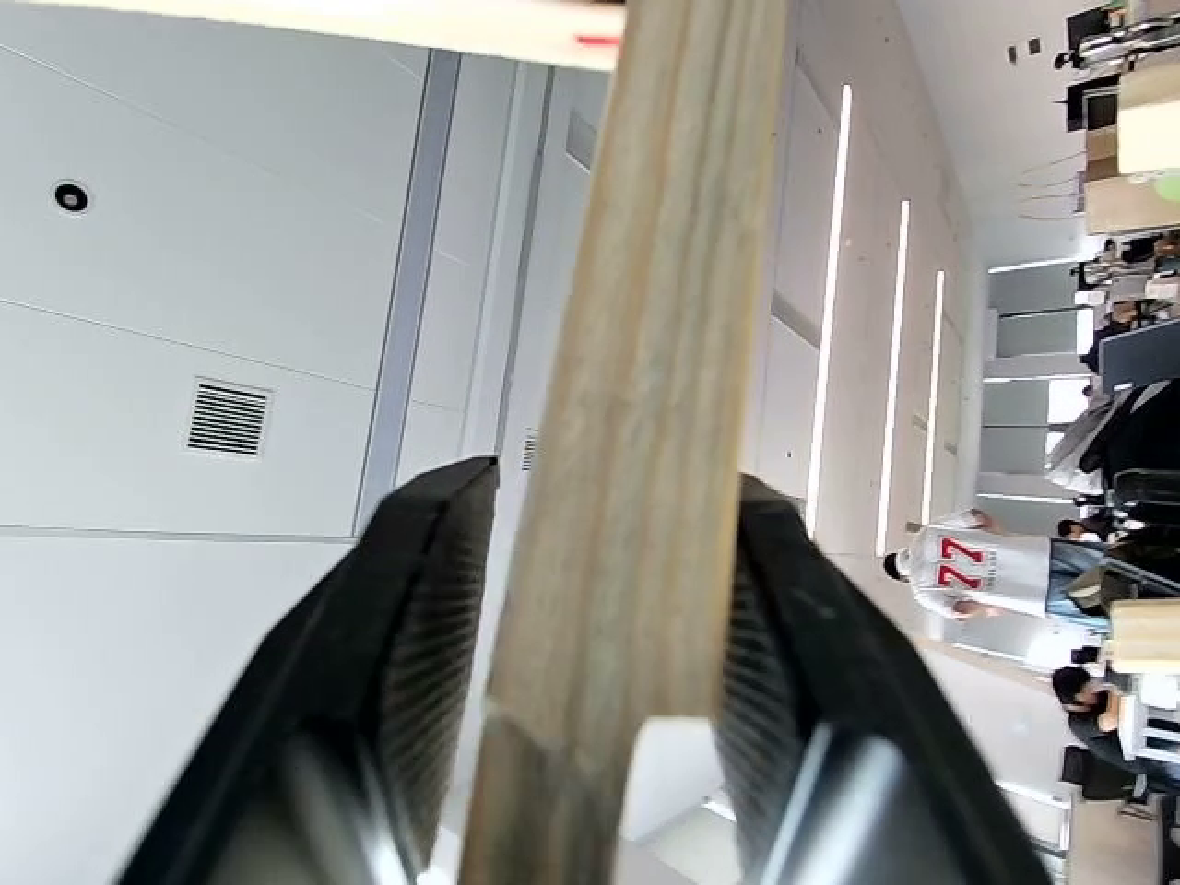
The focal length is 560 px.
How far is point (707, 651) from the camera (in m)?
0.065
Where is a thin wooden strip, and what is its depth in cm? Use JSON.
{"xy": [613, 627], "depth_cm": 6.5}
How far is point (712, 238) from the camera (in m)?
0.074
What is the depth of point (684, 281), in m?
0.073
